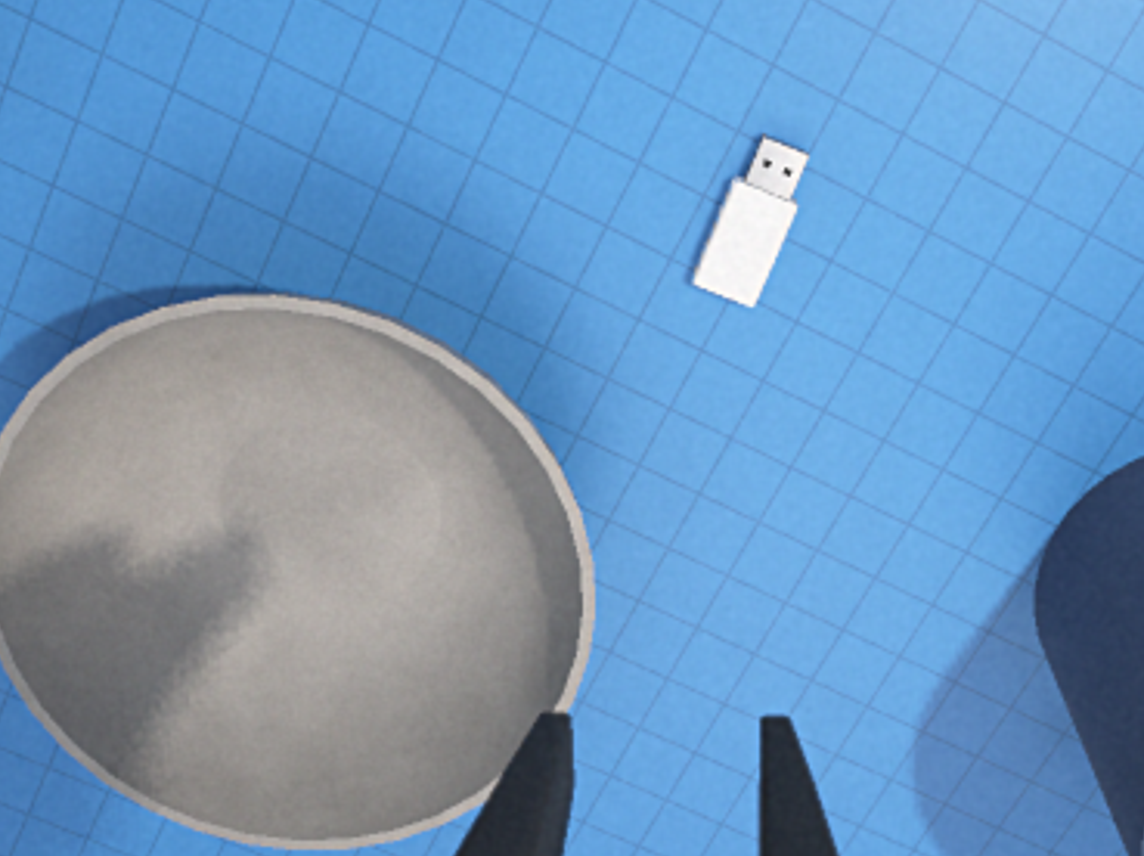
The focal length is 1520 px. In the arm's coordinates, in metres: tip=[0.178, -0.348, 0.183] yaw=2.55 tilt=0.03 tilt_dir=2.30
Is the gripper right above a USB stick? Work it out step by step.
USB stick: pixel (751, 224)
Going straight down, the gripper lands at: (687, 261)
Error right in the image ≈ 0.015 m
Error up in the image ≈ 0.011 m
Image right, in the arm's axes = (cos(yaw), sin(yaw)) = (cos(2.55), sin(2.55)) = (-0.830, 0.558)
Image up, in the arm's axes = (-sin(yaw), cos(yaw)) = (-0.558, -0.830)
Move = error right × image right + error up × image up = 0.015 × (-0.830, 0.558) + 0.011 × (-0.558, -0.830) = (-0.019, -0.001) m
New position = tip + move = (0.178, -0.348) + (-0.019, -0.001) = (0.159, -0.349) m
Distance to move = √((-0.019)² + (-0.001)²) = 0.019 m
Lined up (within 0.02 m)? 0.019 < 0.02, so yes
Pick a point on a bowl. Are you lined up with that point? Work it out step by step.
Bowl: pixel (283, 569)
Going straight down, the gripper lands at: (687, 261)
Error right in the image ≈ -0.108 m
Error up in the image ≈ -0.083 m
Image right, in the arm's axes = (cos(yaw), sin(yaw)) = (cos(2.55), sin(2.55)) = (-0.830, 0.558)
Image up, in the arm's axes = (-sin(yaw), cos(yaw)) = (-0.558, -0.830)
Move = error right × image right + error up × image up = -0.108 × (-0.830, 0.558) + (-0.083) × (-0.558, -0.830) = (0.136, 0.009) m
New position = tip + move = (0.178, -0.348) + (0.136, 0.009) = (0.314, -0.339) m
Distance to move = √(0.136² + 0.009²) = 0.136 m
Lined up (within 0.02 m)? 0.136 ≥ 0.02, so no
